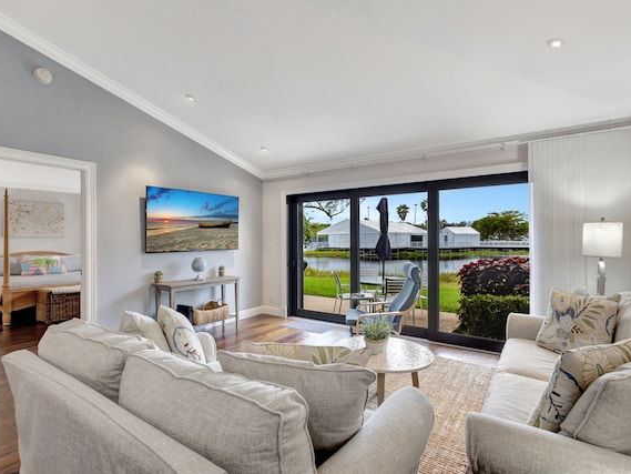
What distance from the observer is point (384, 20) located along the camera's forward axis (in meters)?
2.36

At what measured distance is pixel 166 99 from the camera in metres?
3.93

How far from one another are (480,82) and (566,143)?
3.88ft

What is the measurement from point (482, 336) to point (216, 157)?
162 inches

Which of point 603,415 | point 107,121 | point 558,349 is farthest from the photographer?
point 107,121

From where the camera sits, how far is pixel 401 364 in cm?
229

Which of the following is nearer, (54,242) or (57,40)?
(57,40)

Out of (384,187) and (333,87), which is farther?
(384,187)

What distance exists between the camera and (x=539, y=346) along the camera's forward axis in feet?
8.21

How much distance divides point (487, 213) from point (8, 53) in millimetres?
4885

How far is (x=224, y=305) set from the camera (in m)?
4.60

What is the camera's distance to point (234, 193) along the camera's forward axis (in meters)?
5.20

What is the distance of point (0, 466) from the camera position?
1.97 m

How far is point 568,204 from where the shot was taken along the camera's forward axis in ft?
10.7

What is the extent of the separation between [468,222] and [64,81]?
14.6ft

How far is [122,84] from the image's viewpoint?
3801 millimetres

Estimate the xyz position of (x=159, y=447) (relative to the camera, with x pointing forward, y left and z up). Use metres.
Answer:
(0.79, 0.35, -0.47)

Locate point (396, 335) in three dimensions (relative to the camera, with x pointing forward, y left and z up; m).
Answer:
(3.73, -0.87, -1.06)

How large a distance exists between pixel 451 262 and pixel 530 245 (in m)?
0.84

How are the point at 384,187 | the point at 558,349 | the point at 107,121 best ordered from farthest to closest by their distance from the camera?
the point at 384,187
the point at 107,121
the point at 558,349

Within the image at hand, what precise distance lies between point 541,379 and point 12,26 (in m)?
4.89

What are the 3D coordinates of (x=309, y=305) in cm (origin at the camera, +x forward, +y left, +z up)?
(547, 8, -108)

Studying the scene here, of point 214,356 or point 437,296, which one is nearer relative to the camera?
point 214,356
